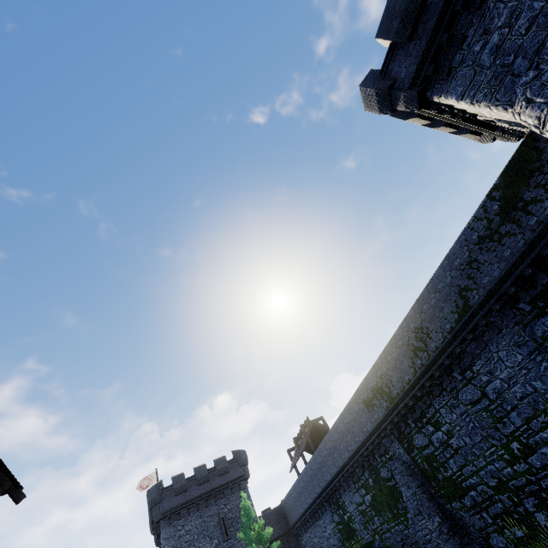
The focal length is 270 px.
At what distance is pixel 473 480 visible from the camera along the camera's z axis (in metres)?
14.4

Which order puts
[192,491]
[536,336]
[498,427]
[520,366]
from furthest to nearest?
[192,491] → [498,427] → [520,366] → [536,336]

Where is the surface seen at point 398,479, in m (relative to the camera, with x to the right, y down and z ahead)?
(8.08, 13.31, 17.78)

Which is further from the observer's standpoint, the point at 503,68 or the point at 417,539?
the point at 417,539

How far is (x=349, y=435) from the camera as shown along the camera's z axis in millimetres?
21891

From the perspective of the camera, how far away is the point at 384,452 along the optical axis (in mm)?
19500

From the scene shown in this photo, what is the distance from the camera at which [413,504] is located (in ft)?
54.1

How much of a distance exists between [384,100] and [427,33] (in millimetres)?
2623

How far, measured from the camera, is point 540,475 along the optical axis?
39.1 feet

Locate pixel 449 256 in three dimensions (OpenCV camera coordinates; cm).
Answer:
(898, -90, 1405)

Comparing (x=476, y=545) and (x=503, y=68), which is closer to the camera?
(x=503, y=68)

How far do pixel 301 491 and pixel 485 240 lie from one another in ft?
101

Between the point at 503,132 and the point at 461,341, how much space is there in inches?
486

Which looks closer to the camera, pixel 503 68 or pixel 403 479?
pixel 503 68

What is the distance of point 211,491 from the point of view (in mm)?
31969

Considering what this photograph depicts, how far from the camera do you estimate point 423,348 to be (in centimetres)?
1571

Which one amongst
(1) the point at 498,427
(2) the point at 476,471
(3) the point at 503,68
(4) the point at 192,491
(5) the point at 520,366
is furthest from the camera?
(4) the point at 192,491

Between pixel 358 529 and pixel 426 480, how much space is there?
34.8 ft

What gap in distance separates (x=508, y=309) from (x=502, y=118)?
328 inches

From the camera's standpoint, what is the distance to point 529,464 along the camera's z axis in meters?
12.2

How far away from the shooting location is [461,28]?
1043 cm

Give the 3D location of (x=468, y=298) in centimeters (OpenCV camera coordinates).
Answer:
(953, 119, 1340)

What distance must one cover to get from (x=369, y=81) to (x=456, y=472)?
69.2 feet
